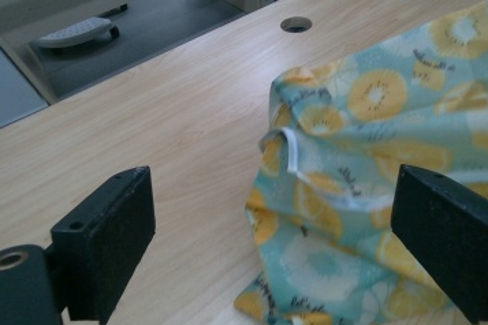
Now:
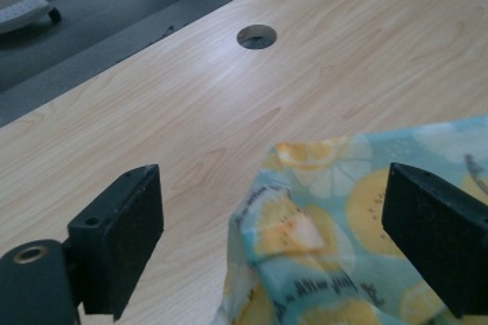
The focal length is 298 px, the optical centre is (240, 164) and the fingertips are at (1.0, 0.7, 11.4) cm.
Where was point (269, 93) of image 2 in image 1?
[304, 61]
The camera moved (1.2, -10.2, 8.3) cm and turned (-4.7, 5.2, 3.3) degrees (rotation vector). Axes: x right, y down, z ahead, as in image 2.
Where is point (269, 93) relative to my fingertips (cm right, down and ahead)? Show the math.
Same point in image 1: (304, 61)
Lens distortion: small
With the camera's turn undone = (304, 61) rotated by (4.7, -5.2, -3.3) degrees = (271, 32)
Parallax in y = 32 − 93 = -61 px
Pixels from centre = 32 − 164 = -132 px
Depth = (focal length × move down − pixels from centre × move ahead) ÷ parallax = (298 × (-10.2) − (-132) × 8.3) ÷ (-61) = (-3039.6 − (-1095.6)) ÷ (-61) = -1944 ÷ (-61) = 31.9 cm
Right of the camera = (x − centre x) × depth ÷ focal length = (269 − 240) × 31.9 ÷ 298 = 3.1 cm
Down from the camera = (y − centre y) × depth ÷ focal length = (93 − 164) × 31.9 ÷ 298 = -7.6 cm
Offset = (right, down, depth) − fingertips = (3.1, -7.6, 31.9) − (1.0, 0.7, 11.4) = (2.1, -8.3, 20.5) cm
Between the fingers? no
